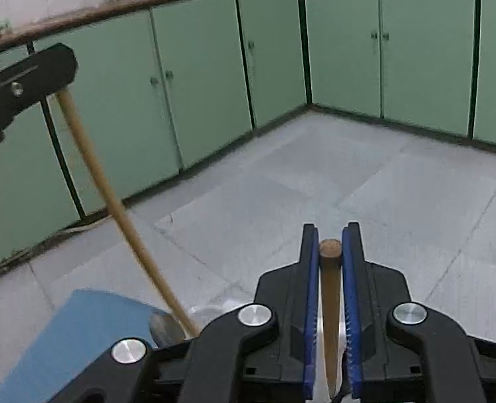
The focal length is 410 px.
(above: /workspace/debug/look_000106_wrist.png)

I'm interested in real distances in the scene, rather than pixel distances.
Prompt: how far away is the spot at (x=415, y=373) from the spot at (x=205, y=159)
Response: It comes to 190.0 centimeters.

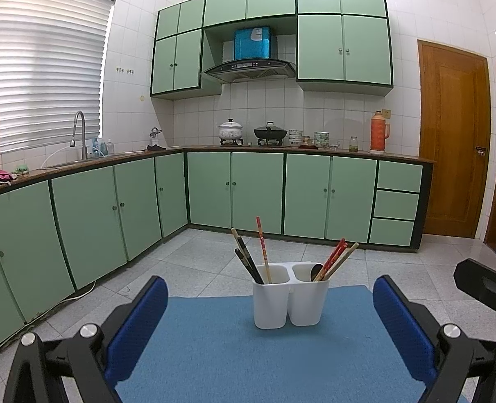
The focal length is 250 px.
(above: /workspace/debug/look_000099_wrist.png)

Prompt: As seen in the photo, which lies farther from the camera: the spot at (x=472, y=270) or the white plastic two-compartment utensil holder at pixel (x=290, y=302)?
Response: That's the white plastic two-compartment utensil holder at pixel (x=290, y=302).

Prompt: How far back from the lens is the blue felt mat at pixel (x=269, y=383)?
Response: Maybe 33.7 centimeters.

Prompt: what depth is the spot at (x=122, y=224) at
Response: Approximately 160.0 centimeters.

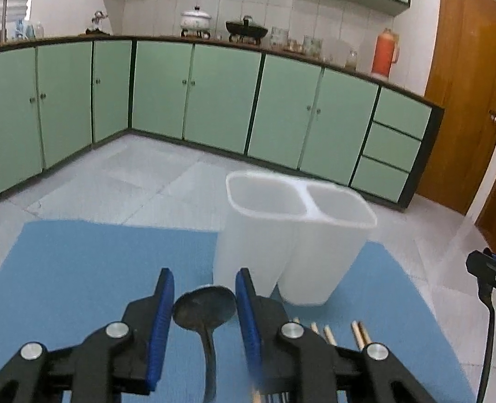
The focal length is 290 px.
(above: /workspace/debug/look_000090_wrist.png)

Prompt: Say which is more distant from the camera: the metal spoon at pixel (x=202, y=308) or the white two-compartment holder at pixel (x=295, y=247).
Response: The white two-compartment holder, it's more distant.

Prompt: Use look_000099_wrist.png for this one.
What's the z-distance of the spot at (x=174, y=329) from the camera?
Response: 46.8 centimeters, roughly.

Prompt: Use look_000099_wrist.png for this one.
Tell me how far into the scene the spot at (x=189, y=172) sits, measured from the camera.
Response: Maybe 232.5 centimeters.

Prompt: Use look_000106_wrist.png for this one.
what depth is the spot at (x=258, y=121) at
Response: 201.2 centimeters, roughly.

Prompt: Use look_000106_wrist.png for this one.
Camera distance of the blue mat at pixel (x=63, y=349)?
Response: Roughly 44.3 centimeters from the viewpoint.

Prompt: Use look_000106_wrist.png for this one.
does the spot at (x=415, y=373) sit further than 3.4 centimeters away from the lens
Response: Yes.

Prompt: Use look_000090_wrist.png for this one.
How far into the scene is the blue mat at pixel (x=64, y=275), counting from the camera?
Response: I'd estimate 26.4 centimeters.

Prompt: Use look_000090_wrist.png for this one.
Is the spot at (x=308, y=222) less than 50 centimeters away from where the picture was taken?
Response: Yes.

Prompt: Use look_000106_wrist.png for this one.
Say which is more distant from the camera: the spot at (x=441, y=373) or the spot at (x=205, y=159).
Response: The spot at (x=205, y=159), I'd say.

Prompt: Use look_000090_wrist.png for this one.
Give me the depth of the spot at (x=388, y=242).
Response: About 145.2 centimeters.

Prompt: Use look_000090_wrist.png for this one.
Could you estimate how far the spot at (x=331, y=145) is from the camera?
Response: 174.2 centimeters, roughly.

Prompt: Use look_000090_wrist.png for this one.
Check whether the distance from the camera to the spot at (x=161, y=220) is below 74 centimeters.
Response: No.

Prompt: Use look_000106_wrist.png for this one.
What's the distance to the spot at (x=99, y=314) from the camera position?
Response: 49.1 centimeters, roughly.

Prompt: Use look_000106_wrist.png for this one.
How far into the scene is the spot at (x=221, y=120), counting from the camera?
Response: It's 183.1 centimeters away.

